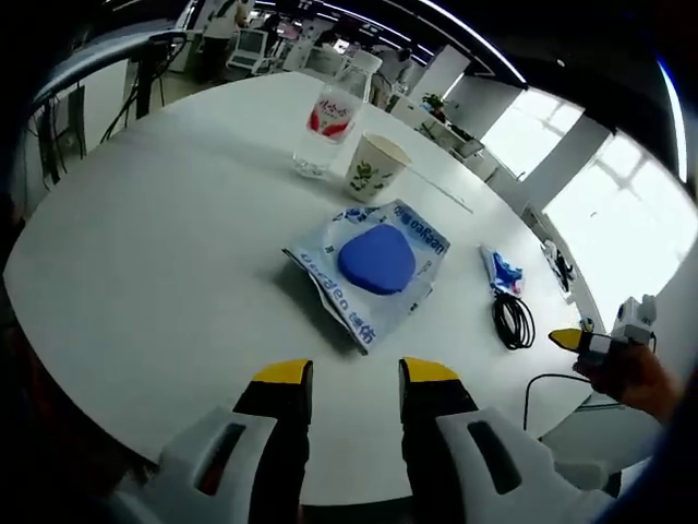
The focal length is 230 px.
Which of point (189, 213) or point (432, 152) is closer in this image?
point (189, 213)

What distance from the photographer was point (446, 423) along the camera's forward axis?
5.2cm

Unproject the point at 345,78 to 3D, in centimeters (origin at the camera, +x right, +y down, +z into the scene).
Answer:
(-1.2, -19.8, 19.3)

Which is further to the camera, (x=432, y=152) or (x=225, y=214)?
(x=432, y=152)

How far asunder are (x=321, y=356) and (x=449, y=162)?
933mm

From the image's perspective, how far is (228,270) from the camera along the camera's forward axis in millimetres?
163

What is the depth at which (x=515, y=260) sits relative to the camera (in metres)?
0.561

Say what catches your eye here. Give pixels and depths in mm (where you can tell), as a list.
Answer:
- water bottle [331, 122]
- coiled black cable [512, 322]
- small blue packet [500, 271]: 392 mm
- paper cup [374, 166]: 260 mm

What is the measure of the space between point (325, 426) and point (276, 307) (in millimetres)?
97

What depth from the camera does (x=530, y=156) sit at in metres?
2.558

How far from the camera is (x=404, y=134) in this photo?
735mm

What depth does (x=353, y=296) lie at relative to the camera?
0.198 metres

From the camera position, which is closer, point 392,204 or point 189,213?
point 189,213

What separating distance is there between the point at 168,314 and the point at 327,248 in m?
0.151

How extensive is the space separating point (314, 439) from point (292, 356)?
64mm

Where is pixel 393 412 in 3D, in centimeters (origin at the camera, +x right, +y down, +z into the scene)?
(3.0, 12.4, 15.7)

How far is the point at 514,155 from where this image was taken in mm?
2889

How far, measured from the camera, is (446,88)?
13.948 feet
